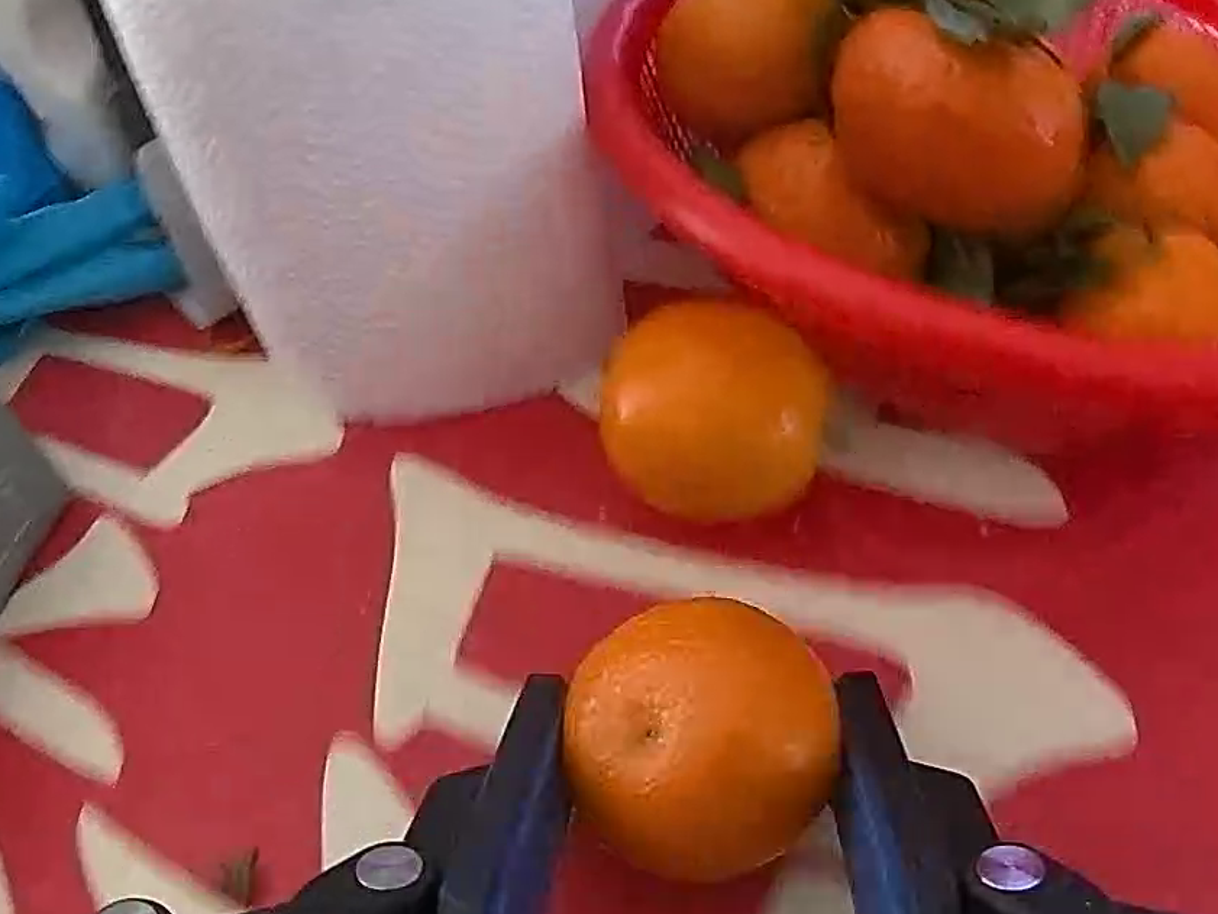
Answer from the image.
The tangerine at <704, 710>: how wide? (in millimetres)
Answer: 33 millimetres.
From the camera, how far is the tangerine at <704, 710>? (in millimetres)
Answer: 97 millimetres.
